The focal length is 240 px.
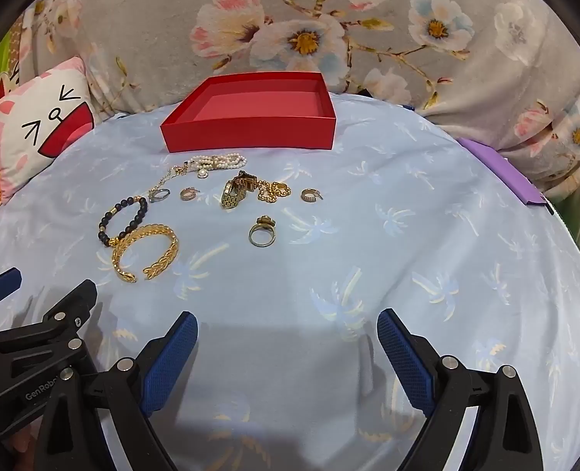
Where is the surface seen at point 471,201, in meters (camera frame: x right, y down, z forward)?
(0.232, -0.047, 0.240)

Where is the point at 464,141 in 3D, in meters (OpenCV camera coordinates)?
(0.427, -0.237, 0.436)

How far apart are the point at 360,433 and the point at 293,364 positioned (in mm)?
55

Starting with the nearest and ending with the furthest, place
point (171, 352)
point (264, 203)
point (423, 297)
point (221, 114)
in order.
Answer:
point (171, 352) < point (423, 297) < point (264, 203) < point (221, 114)

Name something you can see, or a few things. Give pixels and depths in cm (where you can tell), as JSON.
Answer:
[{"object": "pearl bracelet", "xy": [219, 160]}, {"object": "black bead bracelet", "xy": [123, 220]}, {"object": "gold watch", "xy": [234, 193], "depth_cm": 21.4}, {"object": "empty red box", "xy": [248, 135], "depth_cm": 29.2}, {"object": "gold cuff", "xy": [146, 252], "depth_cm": 16.9}, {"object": "gold ring", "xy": [263, 231]}]

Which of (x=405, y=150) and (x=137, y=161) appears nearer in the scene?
(x=137, y=161)

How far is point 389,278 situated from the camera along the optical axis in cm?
15.9

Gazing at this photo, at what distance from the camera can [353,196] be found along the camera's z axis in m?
0.232

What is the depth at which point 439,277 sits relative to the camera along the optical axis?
159mm

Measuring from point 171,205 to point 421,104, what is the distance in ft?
1.961

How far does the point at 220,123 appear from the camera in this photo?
0.277 meters

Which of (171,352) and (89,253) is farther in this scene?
(89,253)

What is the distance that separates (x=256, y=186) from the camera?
236 millimetres

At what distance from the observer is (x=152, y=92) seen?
1.576 ft

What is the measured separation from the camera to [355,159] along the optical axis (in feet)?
0.975

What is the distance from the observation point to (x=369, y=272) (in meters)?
0.164

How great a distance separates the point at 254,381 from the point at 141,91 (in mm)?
713

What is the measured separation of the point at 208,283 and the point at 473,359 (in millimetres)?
192
